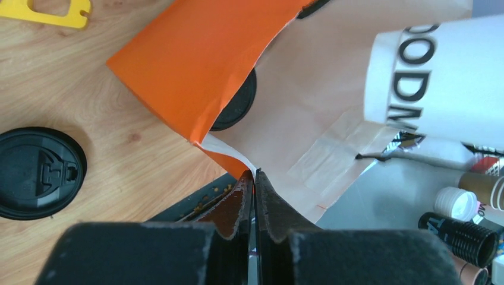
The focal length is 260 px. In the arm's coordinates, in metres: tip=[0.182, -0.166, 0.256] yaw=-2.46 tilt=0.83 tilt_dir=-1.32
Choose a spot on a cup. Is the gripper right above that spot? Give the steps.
Cup: pixel (440, 78)
Spot straight below the gripper: (183, 132)
Error right in the picture ≈ 0.092 m
Error up in the picture ≈ 0.057 m
Picture right, in the arm's axes = (cos(yaw), sin(yaw)) = (cos(-2.46), sin(-2.46)) = (-0.777, -0.630)
Picture up, in the arm's axes = (-sin(yaw), cos(yaw)) = (0.630, -0.777)
Move = error right · picture right + error up · picture up = 0.092 · (-0.777, -0.630) + 0.057 · (0.630, -0.777) = (-0.036, -0.102) m
Goal = tip + move = (0.182, -0.166) + (-0.036, -0.102) = (0.146, -0.268) m
Distance to move = √((-0.036)² + (-0.102)²) = 0.108 m
Lined up (within 0.02 m)? 0.108 ≥ 0.02, so no
